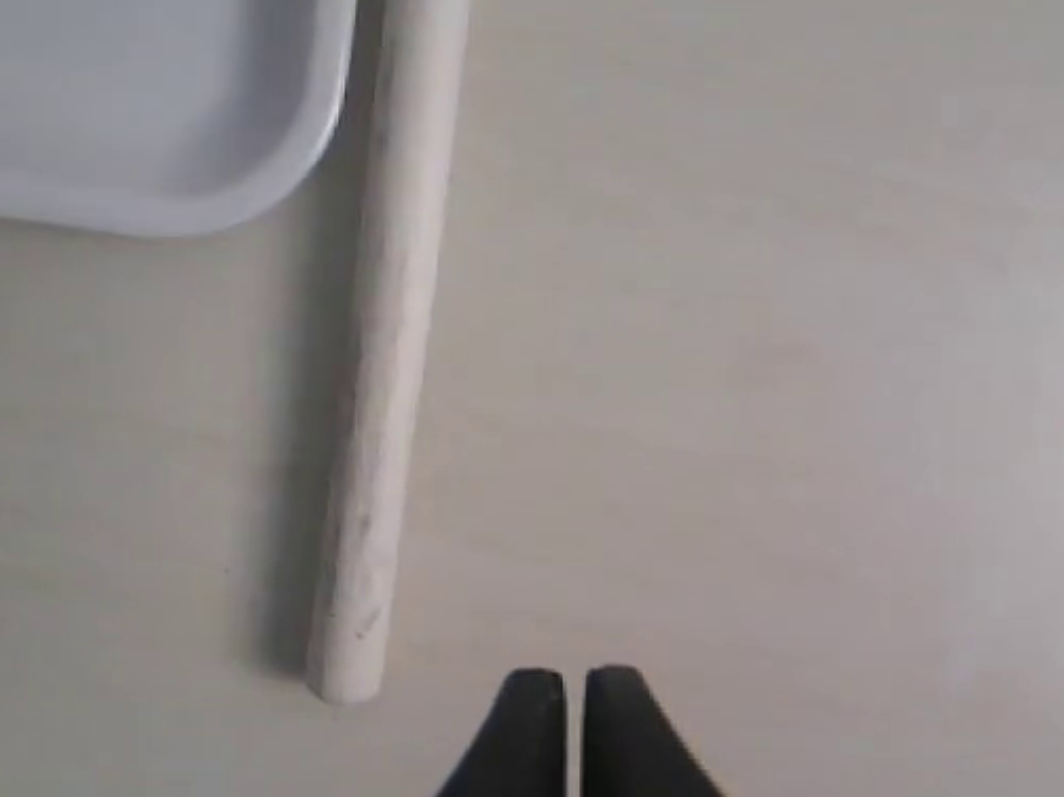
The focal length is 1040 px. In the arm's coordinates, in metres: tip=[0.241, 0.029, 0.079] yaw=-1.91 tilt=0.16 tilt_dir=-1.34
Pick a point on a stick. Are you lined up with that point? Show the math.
Stick: at (402, 108)
Spot straight below the gripper: (504, 507)
Offset right in the picture ≈ -0.019 m
Offset up in the picture ≈ 0.075 m
Picture right, in the arm's axes = (cos(yaw), sin(yaw)) = (cos(-1.91), sin(-1.91)) = (-0.333, -0.943)
Picture up, in the arm's axes = (-sin(yaw), cos(yaw)) = (0.943, -0.333)
Move = offset right × picture right + offset up × picture up = -0.019 × (-0.333, -0.943) + 0.075 × (0.943, -0.333) = (0.077, -0.007) m
New position = tip + move = (0.241, 0.029) + (0.077, -0.007) = (0.318, 0.022) m
Length of the move = √(0.077² + (-0.007)²) = 0.077 m
Lined up (within 0.02 m)? 0.077 ≥ 0.02, so no
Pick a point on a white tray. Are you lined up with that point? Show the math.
White tray: at (134, 113)
Spot straight below the gripper: (504, 507)
Offset right in the picture ≈ -0.065 m
Offset up in the picture ≈ 0.073 m
Picture right, in the arm's axes = (cos(yaw), sin(yaw)) = (cos(-1.91), sin(-1.91)) = (-0.333, -0.943)
Picture up, in the arm's axes = (-sin(yaw), cos(yaw)) = (0.943, -0.333)
Move = offset right × picture right + offset up × picture up = -0.065 × (-0.333, -0.943) + 0.073 × (0.943, -0.333) = (0.090, 0.037) m
New position = tip + move = (0.241, 0.029) + (0.090, 0.037) = (0.331, 0.066) m
Length of the move = √(0.090² + 0.037²) = 0.097 m
Lined up (within 0.02 m)? 0.097 ≥ 0.02, so no
